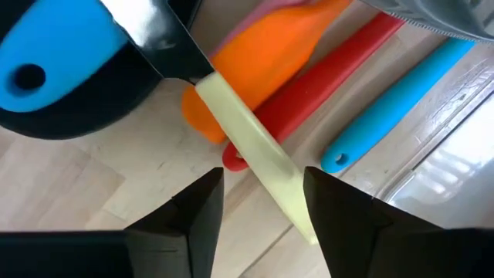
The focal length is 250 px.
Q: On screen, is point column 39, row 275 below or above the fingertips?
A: below
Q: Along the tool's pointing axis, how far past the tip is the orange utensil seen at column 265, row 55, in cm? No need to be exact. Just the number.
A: 1
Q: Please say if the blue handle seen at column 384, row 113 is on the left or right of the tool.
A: right
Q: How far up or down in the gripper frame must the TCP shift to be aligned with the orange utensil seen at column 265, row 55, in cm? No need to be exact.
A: up by 5
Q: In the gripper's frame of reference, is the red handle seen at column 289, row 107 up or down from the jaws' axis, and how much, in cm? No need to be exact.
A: up by 3
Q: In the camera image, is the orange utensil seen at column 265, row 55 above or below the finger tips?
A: above
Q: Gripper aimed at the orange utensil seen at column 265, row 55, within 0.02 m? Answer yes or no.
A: no
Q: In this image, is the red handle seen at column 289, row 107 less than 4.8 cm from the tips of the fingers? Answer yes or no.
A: yes
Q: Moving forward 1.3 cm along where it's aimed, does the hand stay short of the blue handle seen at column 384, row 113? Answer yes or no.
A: yes
